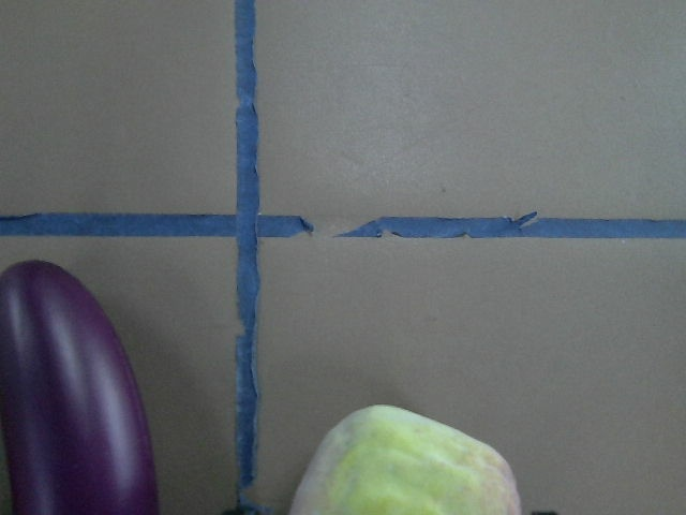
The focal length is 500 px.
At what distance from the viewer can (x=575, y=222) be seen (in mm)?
245

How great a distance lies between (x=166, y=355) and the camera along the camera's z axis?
0.649 ft

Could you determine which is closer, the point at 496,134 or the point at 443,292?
the point at 443,292

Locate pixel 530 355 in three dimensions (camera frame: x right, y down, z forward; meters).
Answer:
(0.084, 0.045, 0.224)

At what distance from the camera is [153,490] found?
0.542ft

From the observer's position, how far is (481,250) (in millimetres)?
233

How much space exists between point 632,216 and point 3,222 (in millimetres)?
290

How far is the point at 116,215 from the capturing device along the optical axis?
0.21m

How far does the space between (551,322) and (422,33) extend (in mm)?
160

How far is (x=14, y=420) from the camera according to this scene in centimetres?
15.8

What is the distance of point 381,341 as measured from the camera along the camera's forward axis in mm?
214

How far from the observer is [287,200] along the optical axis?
0.733 feet

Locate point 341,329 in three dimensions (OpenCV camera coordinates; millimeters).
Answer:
(-1, 32, 212)

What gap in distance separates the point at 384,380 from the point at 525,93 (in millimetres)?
167

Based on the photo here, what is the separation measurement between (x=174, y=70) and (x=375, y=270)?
0.13m

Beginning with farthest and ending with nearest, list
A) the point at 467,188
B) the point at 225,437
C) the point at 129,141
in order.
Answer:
the point at 467,188 → the point at 129,141 → the point at 225,437

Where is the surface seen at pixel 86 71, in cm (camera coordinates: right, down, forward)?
(-11.7, -8.3, 22.4)

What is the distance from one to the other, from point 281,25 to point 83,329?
0.559 ft

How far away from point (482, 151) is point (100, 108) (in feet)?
0.59

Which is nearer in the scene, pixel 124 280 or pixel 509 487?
pixel 509 487

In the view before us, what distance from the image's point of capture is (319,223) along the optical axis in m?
0.22

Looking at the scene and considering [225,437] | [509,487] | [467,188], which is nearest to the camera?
[509,487]
